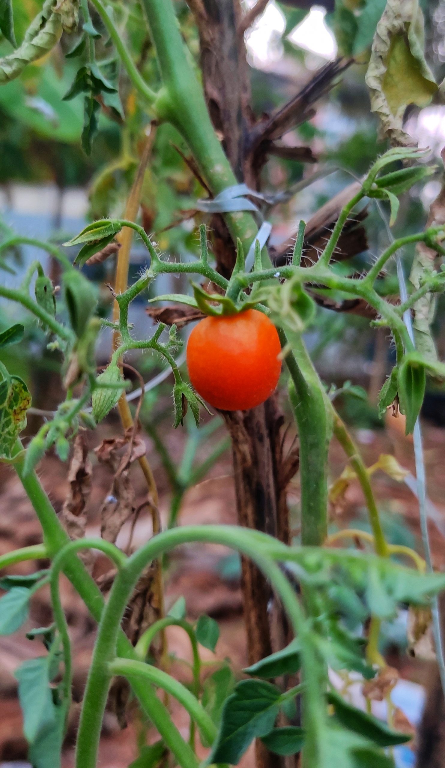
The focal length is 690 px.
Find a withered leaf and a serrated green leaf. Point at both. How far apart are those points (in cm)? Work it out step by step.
Withered leaf: pixel (77, 495), depth ≈ 26.5 cm
Serrated green leaf: pixel (35, 697), depth ≈ 19.4 cm
Difference across the image ≈ 4.5 cm
Depth difference = 26.5 - 19.4 = 7.1 cm
Straight-line distance = √(difference across the image² + depth difference²) = √(4.5² + 7.1²) = 8.4 cm
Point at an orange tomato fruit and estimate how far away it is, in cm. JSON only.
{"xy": [234, 359], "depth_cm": 19.3}
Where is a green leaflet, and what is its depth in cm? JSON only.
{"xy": [411, 388], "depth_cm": 18.5}
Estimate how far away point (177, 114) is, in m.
0.254
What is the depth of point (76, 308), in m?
0.144
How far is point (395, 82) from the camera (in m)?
0.256
